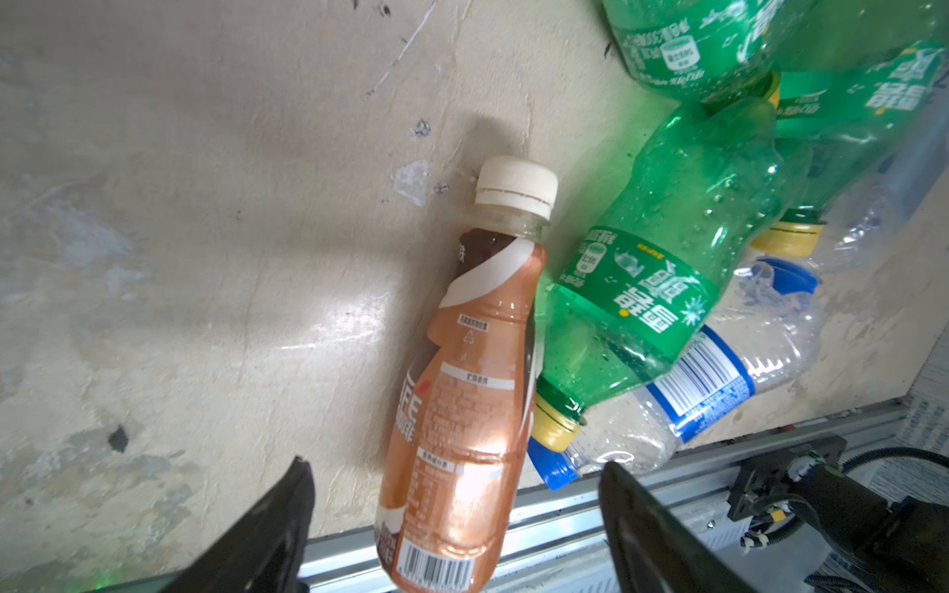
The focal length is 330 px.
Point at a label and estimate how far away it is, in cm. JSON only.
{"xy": [624, 273], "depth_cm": 13.5}
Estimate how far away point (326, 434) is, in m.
0.162
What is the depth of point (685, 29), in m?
0.117
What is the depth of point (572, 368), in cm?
15.1
